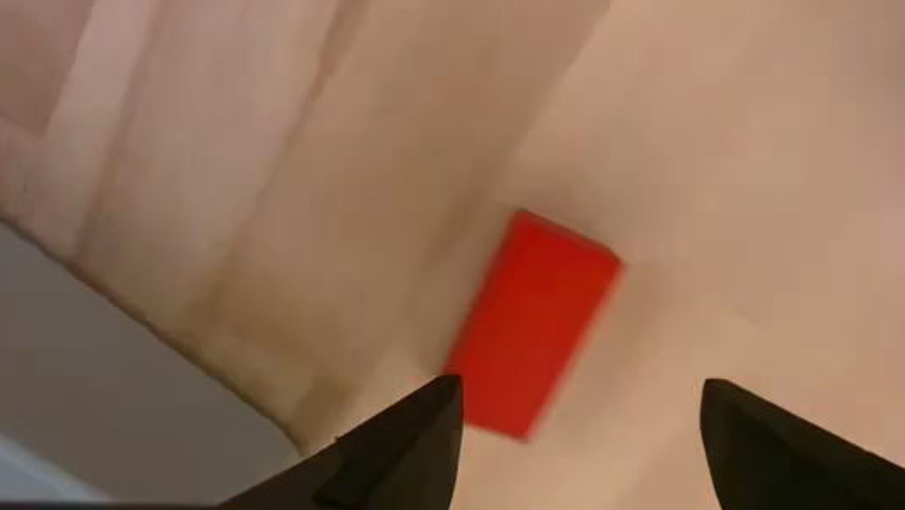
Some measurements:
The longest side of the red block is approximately 6 cm.
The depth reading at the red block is 15 cm.
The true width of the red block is 3 cm.
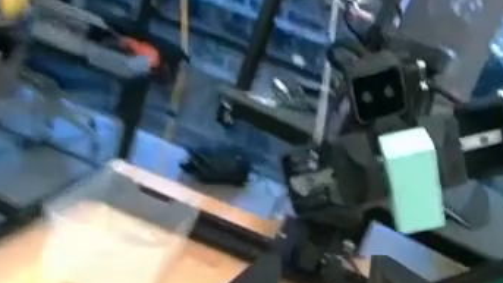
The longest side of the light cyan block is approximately 7 cm.
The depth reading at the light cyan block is 33 cm.
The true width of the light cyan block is 4 cm.
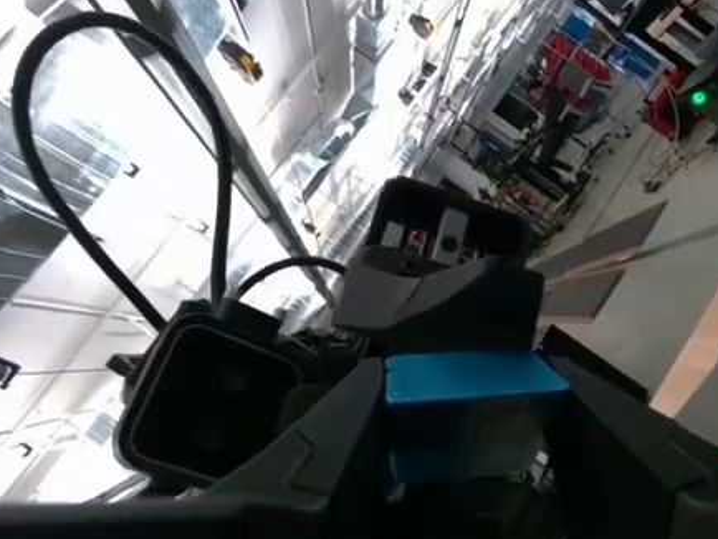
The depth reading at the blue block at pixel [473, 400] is 8 cm.
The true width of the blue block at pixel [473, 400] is 3 cm.
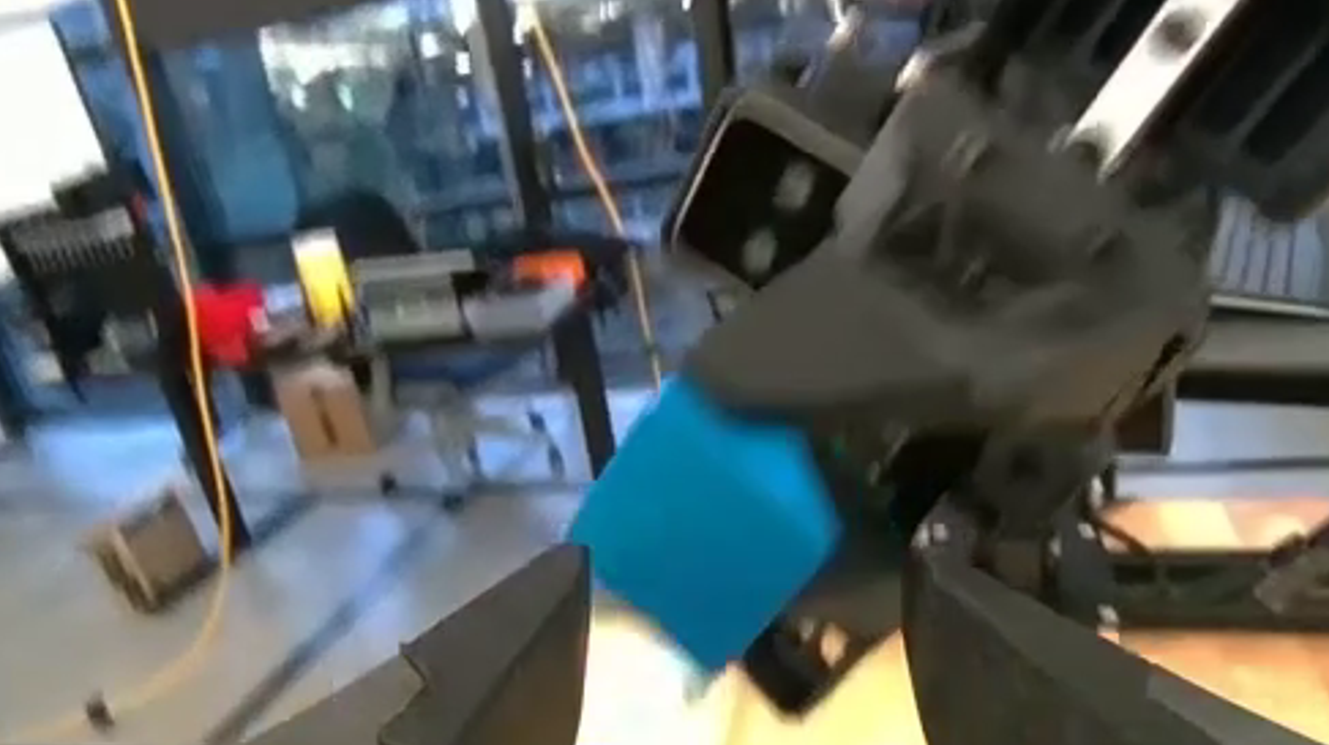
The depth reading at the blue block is 11 cm.
